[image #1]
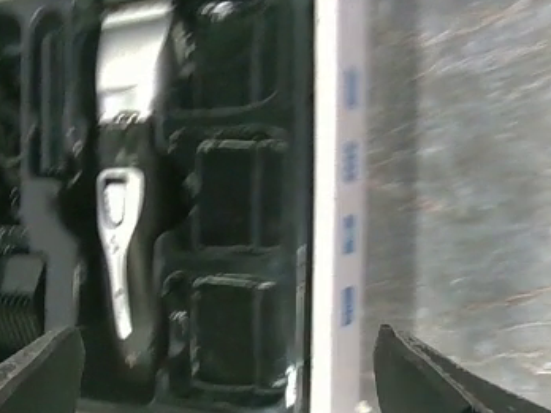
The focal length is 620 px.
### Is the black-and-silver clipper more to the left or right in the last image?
Left

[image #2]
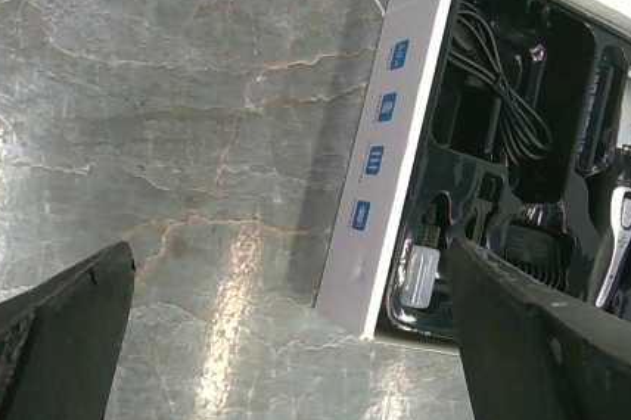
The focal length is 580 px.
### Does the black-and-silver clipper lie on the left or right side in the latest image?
Right

